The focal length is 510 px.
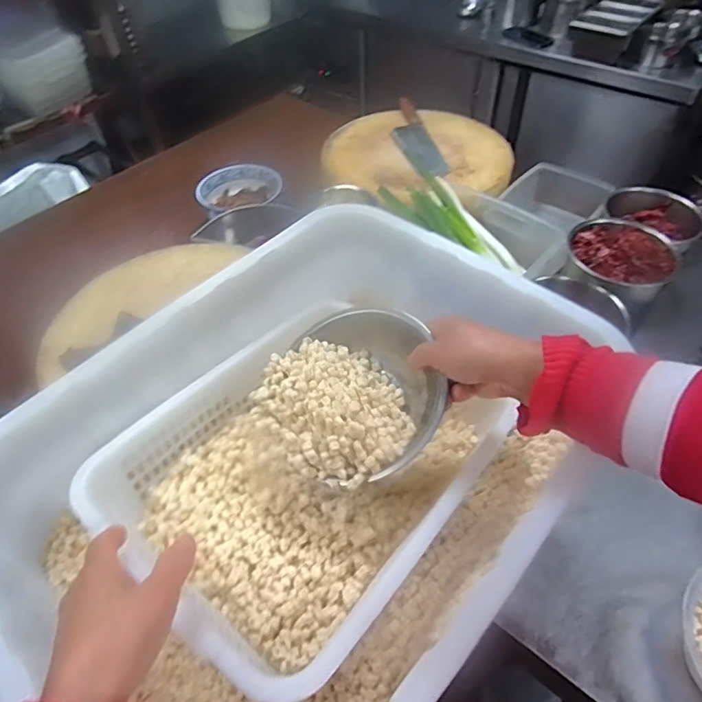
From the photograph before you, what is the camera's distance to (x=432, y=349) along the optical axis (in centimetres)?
41.8

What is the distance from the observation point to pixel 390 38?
199.3 cm

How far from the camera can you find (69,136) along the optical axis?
7.942 ft

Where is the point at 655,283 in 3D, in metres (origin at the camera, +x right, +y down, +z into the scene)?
(0.492, -0.109, 0.821)

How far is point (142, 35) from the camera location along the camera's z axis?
219.5cm

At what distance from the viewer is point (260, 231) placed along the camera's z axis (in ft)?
3.324

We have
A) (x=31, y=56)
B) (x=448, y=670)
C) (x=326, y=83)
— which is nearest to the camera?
(x=448, y=670)

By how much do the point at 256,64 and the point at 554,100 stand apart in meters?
1.441

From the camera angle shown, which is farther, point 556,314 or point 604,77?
point 604,77

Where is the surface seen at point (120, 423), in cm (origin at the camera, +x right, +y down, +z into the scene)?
(-23.0, 7.2, 50.8)

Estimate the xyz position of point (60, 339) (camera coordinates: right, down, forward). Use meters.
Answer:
(-0.456, -0.018, 0.799)

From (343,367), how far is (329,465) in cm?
9.3

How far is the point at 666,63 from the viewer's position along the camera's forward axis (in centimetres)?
151.5

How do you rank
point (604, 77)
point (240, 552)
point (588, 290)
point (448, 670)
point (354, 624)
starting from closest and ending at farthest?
1. point (448, 670)
2. point (354, 624)
3. point (240, 552)
4. point (588, 290)
5. point (604, 77)

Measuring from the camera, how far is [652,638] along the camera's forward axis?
0.540 m

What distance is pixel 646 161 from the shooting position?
1863 mm

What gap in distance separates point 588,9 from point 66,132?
224.0 centimetres

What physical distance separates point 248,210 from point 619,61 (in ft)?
4.303

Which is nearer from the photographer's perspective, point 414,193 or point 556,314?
point 556,314

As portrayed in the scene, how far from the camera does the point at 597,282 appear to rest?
32.36 inches

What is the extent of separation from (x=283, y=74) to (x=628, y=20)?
5.023ft

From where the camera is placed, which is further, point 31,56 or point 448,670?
point 31,56

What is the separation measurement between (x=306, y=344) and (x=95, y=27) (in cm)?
214.3
